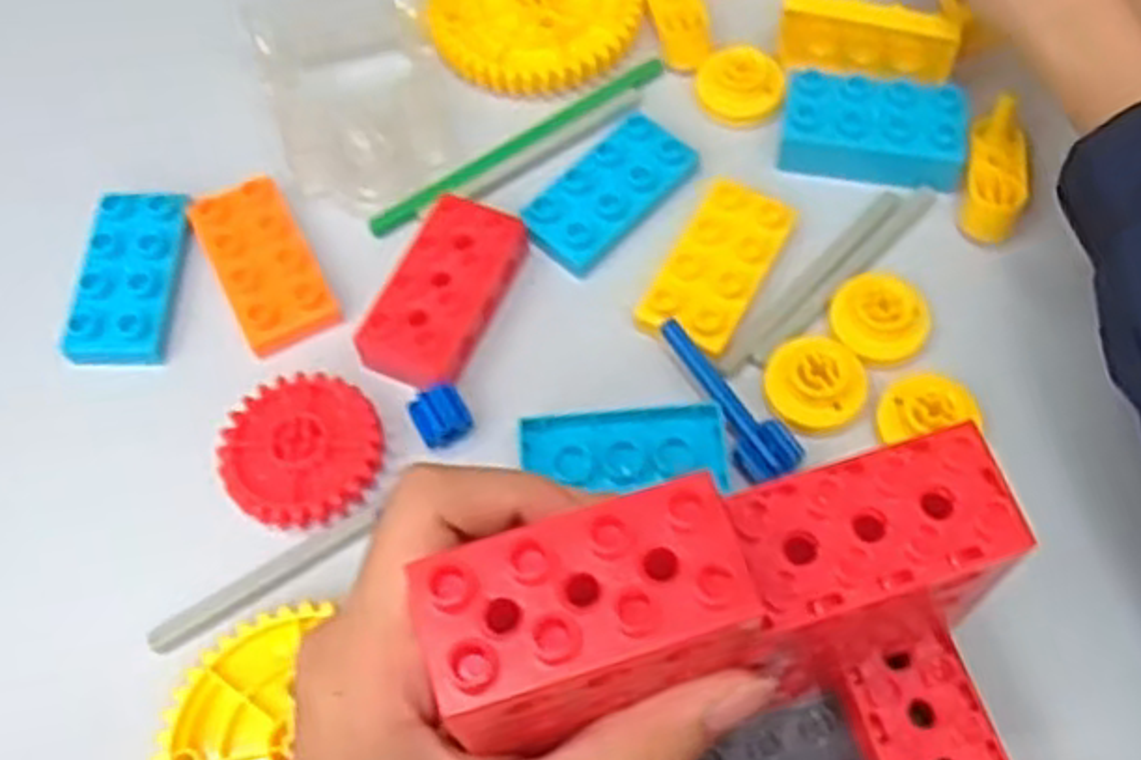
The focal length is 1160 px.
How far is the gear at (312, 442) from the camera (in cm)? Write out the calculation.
Endpoints: (215, 452), (385, 451)
True span ≈ 5.3 cm
Apparent span = √((385 − 215)² + (452 − 451)²) = 170 px
Distance = focal length × true span / apparent span = 1160 × 5.3 / 170 = 36.2 cm
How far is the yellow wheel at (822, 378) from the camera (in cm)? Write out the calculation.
Endpoints: (762, 384), (869, 384)
True span ≈ 3.4 cm
Apparent span = 869 − 762 = 107 px
Distance = focal length × true span / apparent span = 1160 × 3.4 / 107 = 36.9 cm
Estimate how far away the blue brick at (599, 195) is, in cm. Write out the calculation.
Endpoints: (544, 253), (672, 133)
True span ≈ 6.1 cm
Apparent span = √((672 − 544)² + (253 − 133)²) = 175 px
Distance = focal length × true span / apparent span = 1160 × 6.1 / 175 = 40.4 cm
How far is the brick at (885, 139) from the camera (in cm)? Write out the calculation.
Endpoints: (780, 121), (968, 141)
True span ≈ 6.7 cm
Apparent span = √((968 − 780)² + (141 − 121)²) = 189 px
Distance = focal length × true span / apparent span = 1160 × 6.7 / 189 = 41.1 cm
